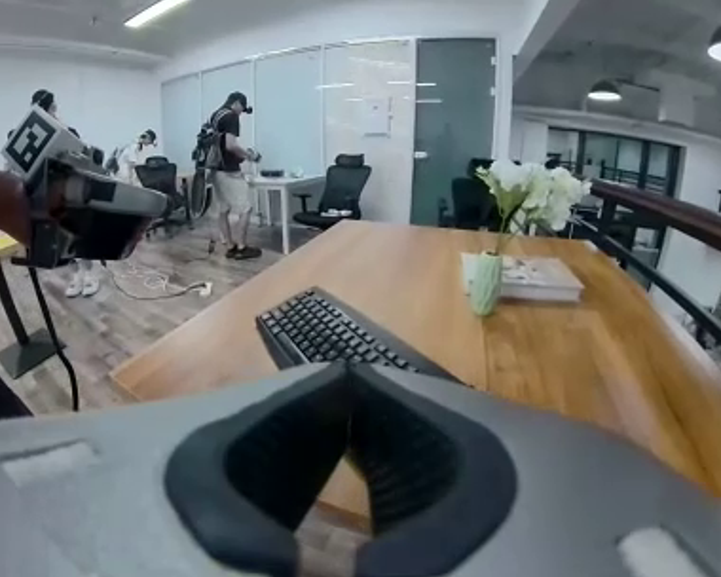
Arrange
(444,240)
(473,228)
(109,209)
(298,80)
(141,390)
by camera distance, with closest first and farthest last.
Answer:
(109,209), (141,390), (444,240), (473,228), (298,80)

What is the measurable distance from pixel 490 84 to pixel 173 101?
4889mm

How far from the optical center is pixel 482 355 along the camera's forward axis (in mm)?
461

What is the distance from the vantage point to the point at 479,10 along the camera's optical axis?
1.996 meters

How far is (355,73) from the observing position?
2.722m

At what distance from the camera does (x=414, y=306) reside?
1.962 feet

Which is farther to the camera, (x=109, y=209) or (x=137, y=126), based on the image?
(x=137, y=126)

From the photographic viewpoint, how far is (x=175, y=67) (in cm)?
333.2

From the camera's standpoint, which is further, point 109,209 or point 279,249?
point 279,249

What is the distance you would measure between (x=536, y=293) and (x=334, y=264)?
504 mm

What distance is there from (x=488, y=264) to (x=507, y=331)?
0.424 ft

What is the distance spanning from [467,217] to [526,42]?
1854 mm

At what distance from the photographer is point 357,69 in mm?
2694

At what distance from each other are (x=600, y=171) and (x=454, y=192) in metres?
5.820

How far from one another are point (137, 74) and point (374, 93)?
4.201 metres

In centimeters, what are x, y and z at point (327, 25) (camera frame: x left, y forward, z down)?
(39.2, 250.7, -313.3)

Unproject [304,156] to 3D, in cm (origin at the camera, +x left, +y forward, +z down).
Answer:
(72.6, 334.4, -167.5)

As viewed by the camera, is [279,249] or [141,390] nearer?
[141,390]

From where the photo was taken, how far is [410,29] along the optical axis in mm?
2310

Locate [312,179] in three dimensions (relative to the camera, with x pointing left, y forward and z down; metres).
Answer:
(0.517, 2.835, -1.144)

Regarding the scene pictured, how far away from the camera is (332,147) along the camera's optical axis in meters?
3.192

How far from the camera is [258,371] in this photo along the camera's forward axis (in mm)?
430

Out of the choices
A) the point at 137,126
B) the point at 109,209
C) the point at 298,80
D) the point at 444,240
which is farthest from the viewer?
the point at 137,126
